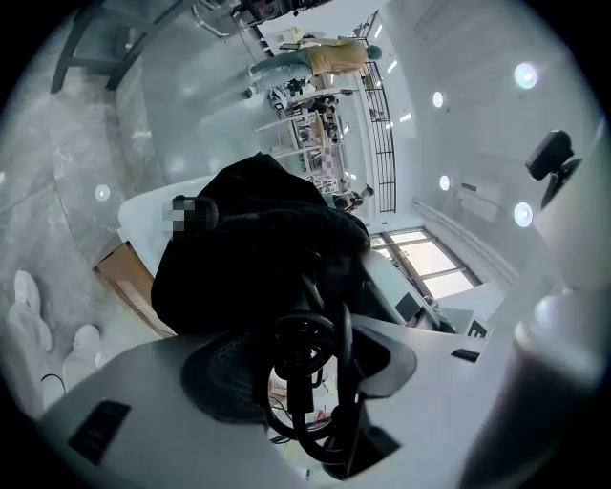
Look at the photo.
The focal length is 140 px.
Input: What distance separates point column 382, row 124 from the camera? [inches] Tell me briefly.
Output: Relative to the camera, point column 382, row 124 sits at a depth of 163.8 in.
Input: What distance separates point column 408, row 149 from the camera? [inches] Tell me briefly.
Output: Relative to the camera, point column 408, row 149 sits at a depth of 172.3 in.
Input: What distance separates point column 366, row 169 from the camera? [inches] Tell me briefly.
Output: Relative to the camera, point column 366, row 169 sits at a depth of 196.4 in.
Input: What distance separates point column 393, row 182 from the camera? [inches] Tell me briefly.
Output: Relative to the camera, point column 393, row 182 sits at a depth of 201.4 in.
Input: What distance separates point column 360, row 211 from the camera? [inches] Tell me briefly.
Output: Relative to the camera, point column 360, row 211 sits at a depth of 232.7 in.
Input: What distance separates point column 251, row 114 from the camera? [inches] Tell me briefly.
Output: Relative to the camera, point column 251, row 114 sits at a depth of 48.6 in.
